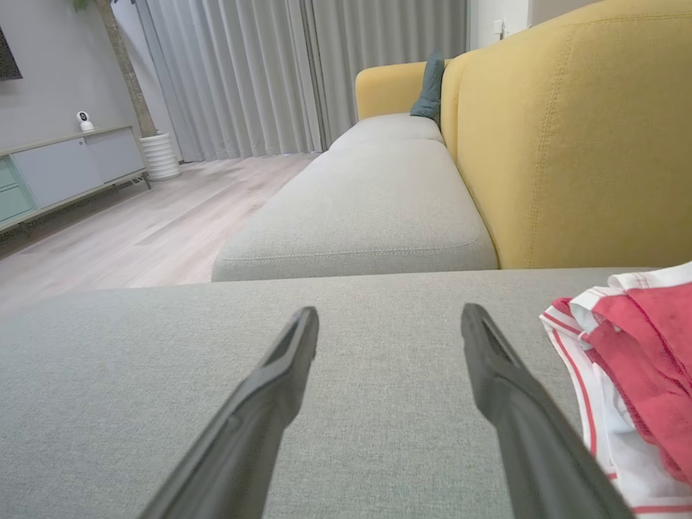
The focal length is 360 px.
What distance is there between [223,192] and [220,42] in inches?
73.26

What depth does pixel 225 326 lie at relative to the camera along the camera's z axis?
405 millimetres

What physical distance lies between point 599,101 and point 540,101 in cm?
7.4

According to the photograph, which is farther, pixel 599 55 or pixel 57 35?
pixel 57 35

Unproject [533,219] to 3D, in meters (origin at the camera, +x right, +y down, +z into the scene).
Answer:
(0.292, -0.064, 0.533)

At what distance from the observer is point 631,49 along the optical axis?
406 mm

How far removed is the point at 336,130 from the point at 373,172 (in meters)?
2.966

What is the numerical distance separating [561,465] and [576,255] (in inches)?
22.25

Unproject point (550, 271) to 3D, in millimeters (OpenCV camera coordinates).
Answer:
(273, 15, 448)

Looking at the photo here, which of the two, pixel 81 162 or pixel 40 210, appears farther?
pixel 81 162

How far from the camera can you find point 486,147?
799 millimetres

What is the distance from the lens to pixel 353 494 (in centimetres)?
21.1

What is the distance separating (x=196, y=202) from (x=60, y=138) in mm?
858

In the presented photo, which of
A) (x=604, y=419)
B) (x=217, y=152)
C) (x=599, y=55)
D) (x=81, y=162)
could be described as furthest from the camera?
(x=217, y=152)

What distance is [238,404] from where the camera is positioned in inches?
2.89

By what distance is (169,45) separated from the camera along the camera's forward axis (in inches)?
146.35

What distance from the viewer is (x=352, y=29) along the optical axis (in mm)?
3379

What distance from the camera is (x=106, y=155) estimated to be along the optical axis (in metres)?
2.744

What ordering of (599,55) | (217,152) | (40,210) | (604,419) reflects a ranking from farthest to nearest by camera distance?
(217,152) > (40,210) > (599,55) > (604,419)

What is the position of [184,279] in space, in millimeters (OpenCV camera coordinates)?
(-629, 81, 1463)

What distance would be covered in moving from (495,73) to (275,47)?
10.997 feet

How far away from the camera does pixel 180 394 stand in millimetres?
315
